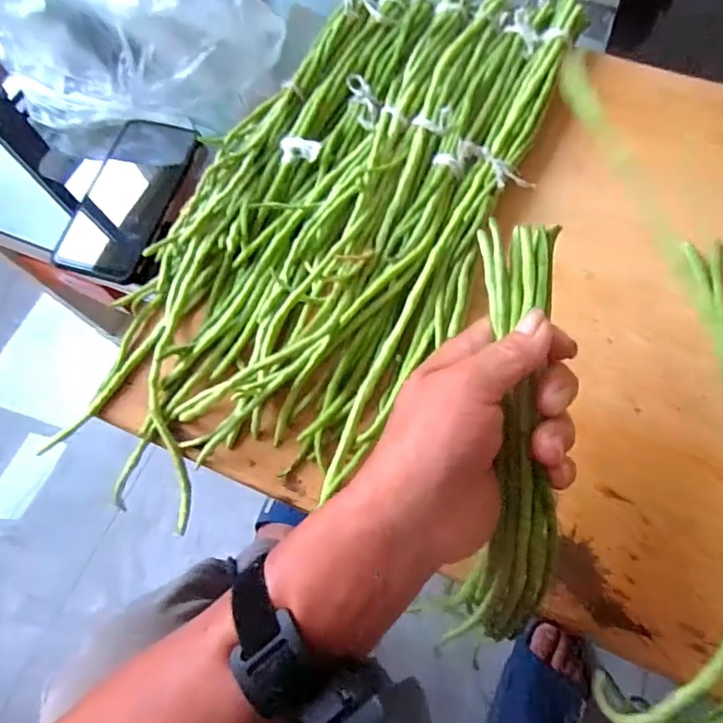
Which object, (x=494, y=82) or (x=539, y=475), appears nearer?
(x=539, y=475)

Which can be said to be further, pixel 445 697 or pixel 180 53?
pixel 445 697

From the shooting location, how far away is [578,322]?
0.414 meters

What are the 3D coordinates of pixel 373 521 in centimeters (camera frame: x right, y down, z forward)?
(0.5, 7.0, 23.7)

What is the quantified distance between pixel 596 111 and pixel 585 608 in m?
0.415

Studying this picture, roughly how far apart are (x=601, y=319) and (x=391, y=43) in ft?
1.047

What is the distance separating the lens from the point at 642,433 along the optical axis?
1.238 feet

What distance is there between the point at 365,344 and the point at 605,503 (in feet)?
0.660

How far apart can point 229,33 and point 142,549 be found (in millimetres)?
727

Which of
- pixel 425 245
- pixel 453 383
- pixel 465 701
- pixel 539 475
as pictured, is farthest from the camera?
pixel 465 701

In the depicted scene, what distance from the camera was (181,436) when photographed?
0.395m

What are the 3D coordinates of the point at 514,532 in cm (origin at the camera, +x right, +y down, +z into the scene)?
(8.3, 9.1, 28.9)

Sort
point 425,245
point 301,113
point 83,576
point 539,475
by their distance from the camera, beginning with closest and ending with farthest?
point 539,475 → point 425,245 → point 301,113 → point 83,576

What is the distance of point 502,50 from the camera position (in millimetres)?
468

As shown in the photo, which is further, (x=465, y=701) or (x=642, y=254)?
(x=465, y=701)

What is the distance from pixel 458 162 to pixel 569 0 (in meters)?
0.217

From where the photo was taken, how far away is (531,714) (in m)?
0.716

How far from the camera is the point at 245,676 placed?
23.6cm

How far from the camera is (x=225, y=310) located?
0.418 metres

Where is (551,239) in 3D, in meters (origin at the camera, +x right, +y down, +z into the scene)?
(0.108, -0.070, 0.291)

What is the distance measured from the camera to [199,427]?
1.293 ft

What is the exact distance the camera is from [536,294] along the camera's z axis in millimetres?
286

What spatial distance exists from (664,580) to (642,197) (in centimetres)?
29.9
